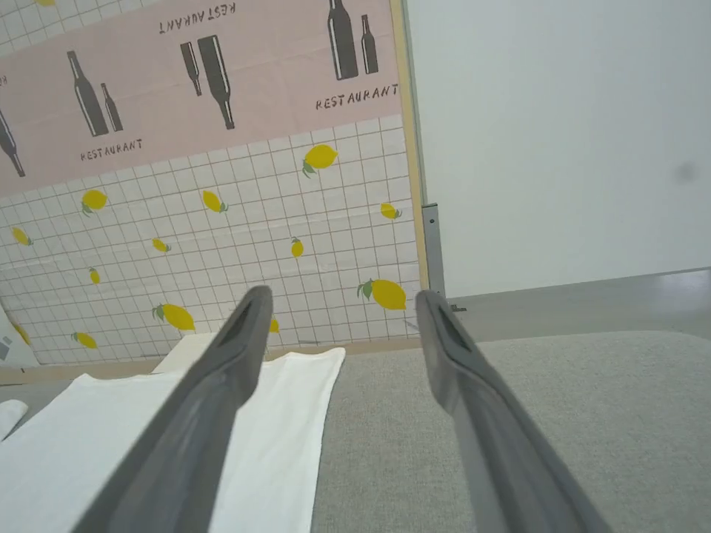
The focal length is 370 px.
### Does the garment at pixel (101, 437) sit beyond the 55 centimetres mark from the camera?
no

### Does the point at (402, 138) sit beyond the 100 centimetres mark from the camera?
no

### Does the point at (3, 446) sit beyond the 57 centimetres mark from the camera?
no

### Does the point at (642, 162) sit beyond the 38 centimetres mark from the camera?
yes

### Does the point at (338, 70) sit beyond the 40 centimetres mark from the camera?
yes

